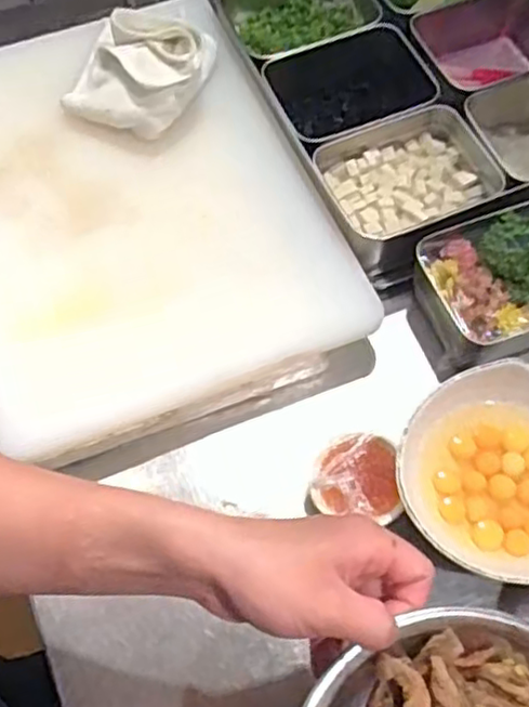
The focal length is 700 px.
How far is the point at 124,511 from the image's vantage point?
0.33 m

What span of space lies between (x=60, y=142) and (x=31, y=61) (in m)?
0.11

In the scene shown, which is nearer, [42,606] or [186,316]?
[42,606]

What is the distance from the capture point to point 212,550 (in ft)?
1.06

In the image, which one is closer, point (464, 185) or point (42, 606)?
point (42, 606)

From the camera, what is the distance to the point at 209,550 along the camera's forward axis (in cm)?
32.4

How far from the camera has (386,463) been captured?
1.652ft

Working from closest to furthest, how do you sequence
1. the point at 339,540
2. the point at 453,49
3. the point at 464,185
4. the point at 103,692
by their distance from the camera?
the point at 339,540
the point at 103,692
the point at 464,185
the point at 453,49

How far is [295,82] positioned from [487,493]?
40.1 cm

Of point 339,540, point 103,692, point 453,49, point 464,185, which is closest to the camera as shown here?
point 339,540

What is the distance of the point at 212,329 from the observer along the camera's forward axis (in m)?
0.53

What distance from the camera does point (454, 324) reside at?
0.54 m

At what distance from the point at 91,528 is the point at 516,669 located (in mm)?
228

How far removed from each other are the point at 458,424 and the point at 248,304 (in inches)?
7.07

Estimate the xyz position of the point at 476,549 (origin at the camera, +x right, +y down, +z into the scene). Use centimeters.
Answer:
(14.4, 13.3, 46.8)

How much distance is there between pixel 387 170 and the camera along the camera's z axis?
60.4 cm

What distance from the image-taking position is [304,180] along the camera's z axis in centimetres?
59.1

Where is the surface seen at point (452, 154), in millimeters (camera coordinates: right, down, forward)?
(161, -169, 619)

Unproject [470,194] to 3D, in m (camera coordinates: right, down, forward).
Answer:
(0.171, -0.131, 0.598)

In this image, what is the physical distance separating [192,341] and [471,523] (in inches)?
9.44

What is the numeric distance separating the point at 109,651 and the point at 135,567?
16.0 centimetres

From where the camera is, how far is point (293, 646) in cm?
45.7

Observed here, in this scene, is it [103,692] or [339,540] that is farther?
[103,692]
